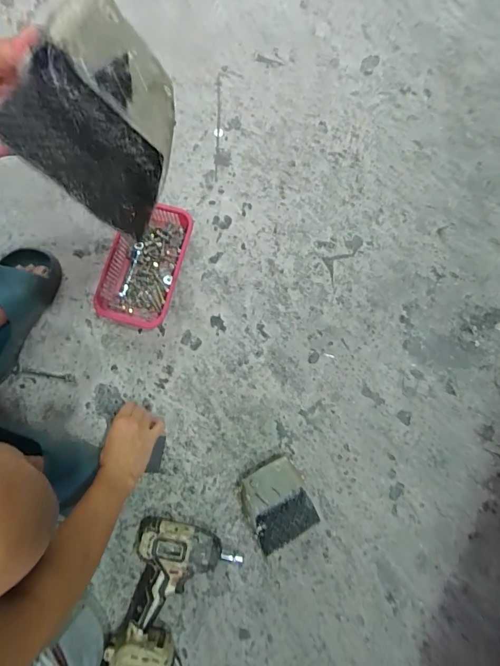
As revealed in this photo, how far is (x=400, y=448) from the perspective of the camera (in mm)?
681

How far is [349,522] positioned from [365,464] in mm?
102

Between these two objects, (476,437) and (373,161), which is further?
(373,161)

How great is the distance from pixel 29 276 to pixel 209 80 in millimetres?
552

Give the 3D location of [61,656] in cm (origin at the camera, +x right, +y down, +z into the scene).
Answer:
(-24.5, 42.1, 49.5)

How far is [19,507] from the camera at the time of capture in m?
0.242

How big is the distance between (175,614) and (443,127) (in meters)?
1.055

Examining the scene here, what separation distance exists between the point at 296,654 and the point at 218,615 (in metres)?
0.143

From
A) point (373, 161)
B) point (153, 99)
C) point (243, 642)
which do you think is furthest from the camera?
point (373, 161)

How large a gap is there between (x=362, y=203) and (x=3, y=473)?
2.422 ft

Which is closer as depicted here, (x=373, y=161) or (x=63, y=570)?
(x=63, y=570)

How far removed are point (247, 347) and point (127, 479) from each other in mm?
304

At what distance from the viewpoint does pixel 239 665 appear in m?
0.616

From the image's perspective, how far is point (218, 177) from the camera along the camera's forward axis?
77.6 cm

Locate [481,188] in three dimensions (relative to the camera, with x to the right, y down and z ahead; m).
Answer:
(0.471, -0.293, 0.773)

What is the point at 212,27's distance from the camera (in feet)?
2.784

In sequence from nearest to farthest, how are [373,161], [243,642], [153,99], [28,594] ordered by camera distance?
[153,99], [28,594], [243,642], [373,161]

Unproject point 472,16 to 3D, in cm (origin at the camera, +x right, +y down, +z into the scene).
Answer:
(49.7, -71.0, 85.2)

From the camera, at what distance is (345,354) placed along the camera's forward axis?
71.0 cm

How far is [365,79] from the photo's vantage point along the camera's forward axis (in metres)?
0.824

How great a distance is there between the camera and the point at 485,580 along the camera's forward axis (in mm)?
642

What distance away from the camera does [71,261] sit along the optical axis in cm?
74.4

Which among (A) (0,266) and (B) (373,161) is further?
(B) (373,161)
